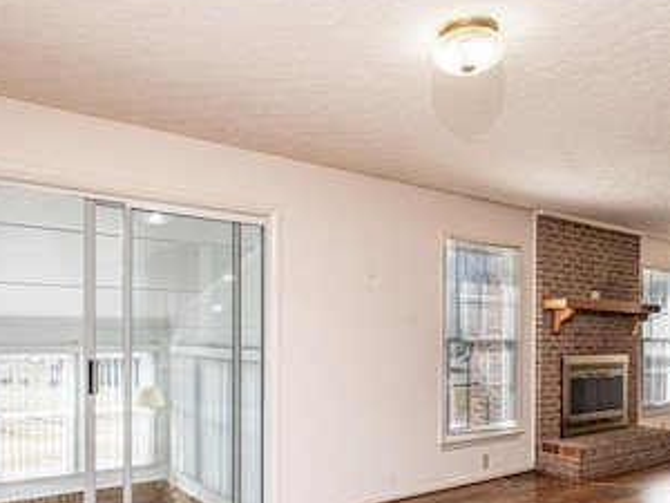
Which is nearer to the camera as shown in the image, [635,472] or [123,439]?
[123,439]

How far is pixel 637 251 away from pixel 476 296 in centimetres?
258

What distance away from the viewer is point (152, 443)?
11.5ft

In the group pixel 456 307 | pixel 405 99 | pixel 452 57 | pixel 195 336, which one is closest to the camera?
pixel 452 57

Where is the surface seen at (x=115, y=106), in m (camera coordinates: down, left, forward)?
(-0.71, 1.12, 3.26)

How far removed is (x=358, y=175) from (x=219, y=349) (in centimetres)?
161

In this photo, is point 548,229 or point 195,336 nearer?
point 195,336

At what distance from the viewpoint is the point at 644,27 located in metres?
2.40

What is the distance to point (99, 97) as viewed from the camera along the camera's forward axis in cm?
315

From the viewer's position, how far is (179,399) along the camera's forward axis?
3.69 metres

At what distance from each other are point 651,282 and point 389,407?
14.6ft

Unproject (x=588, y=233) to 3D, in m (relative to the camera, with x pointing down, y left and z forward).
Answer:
(-0.14, -2.60, 6.19)

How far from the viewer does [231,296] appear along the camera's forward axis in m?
3.96

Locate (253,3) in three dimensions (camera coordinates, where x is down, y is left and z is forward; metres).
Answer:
(-0.85, 0.28, 2.29)

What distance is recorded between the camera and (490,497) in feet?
14.6

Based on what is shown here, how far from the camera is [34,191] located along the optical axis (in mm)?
3261

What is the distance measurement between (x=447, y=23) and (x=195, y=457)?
2871mm

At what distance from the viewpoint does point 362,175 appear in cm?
450

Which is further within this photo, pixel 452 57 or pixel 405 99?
pixel 405 99

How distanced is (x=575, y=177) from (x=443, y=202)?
102cm

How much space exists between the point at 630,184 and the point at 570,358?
190cm

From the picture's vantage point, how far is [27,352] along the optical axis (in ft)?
16.7

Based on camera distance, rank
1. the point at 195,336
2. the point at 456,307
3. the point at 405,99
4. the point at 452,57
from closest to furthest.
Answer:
the point at 452,57 → the point at 405,99 → the point at 195,336 → the point at 456,307
